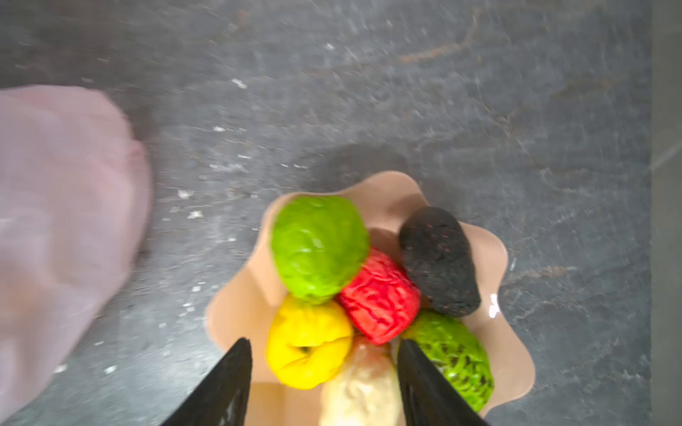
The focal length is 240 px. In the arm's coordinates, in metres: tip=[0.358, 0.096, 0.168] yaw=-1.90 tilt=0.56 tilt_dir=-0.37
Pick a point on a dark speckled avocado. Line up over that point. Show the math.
Dark speckled avocado: at (434, 243)
Going straight down, the gripper lands at: (327, 303)
Error right in the picture ≈ 0.077 m
Error up in the picture ≈ 0.039 m
Picture right, in the arm's axes = (cos(yaw), sin(yaw)) = (cos(-1.90), sin(-1.90)) = (-0.323, -0.946)
Picture up, in the arm's axes = (-sin(yaw), cos(yaw)) = (0.946, -0.323)
Move = error right * picture right + error up * picture up = 0.077 * (-0.323, -0.946) + 0.039 * (0.946, -0.323) = (0.012, -0.085) m
Goal = tip + move = (0.358, 0.096) + (0.012, -0.085) = (0.370, 0.011) m
Length of the move = sqrt(0.012^2 + (-0.085)^2) = 0.086 m
Lined up to begin with (within 0.02 m)? 0.086 >= 0.02, so no
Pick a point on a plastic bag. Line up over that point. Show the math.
Plastic bag: at (74, 166)
Going straight down, the gripper lands at: (327, 303)
Error right in the picture ≈ -0.188 m
Error up in the picture ≈ 0.090 m
Picture right, in the arm's axes = (cos(yaw), sin(yaw)) = (cos(-1.90), sin(-1.90)) = (-0.323, -0.946)
Picture up, in the arm's axes = (-sin(yaw), cos(yaw)) = (0.946, -0.323)
Move = error right * picture right + error up * picture up = -0.188 * (-0.323, -0.946) + 0.090 * (0.946, -0.323) = (0.146, 0.149) m
Goal = tip + move = (0.358, 0.096) + (0.146, 0.149) = (0.504, 0.245) m
Length of the move = sqrt(0.146^2 + 0.149^2) = 0.209 m
Lined up to begin with (within 0.02 m)? 0.209 >= 0.02, so no
